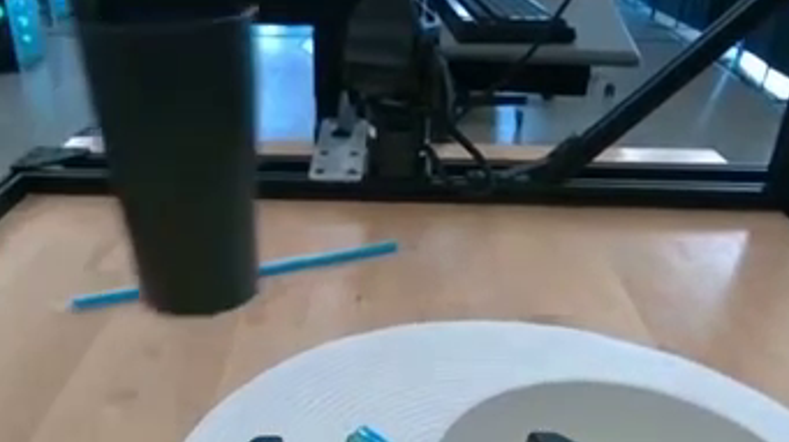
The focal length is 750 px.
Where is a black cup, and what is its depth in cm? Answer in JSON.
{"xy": [172, 79], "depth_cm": 29.3}
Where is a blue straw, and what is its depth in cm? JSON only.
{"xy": [306, 262], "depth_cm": 59.9}
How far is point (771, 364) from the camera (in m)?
0.475
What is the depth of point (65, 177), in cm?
72.9
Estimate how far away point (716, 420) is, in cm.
31.4
